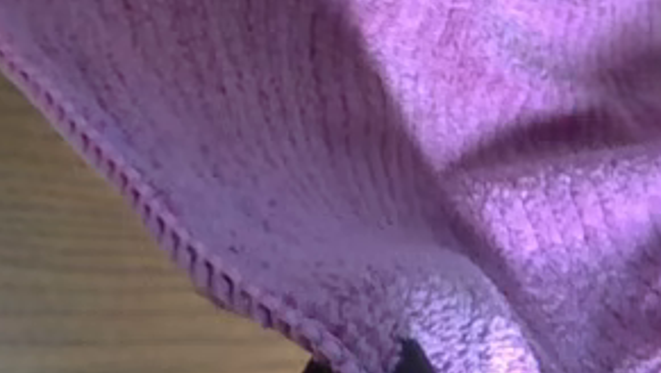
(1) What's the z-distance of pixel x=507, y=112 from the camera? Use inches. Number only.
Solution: 9.3
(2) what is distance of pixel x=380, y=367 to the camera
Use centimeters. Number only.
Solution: 8.4
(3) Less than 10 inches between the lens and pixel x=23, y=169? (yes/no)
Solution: Yes
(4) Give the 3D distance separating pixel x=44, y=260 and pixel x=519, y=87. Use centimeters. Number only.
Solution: 15.1
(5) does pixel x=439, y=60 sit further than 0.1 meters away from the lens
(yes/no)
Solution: Yes
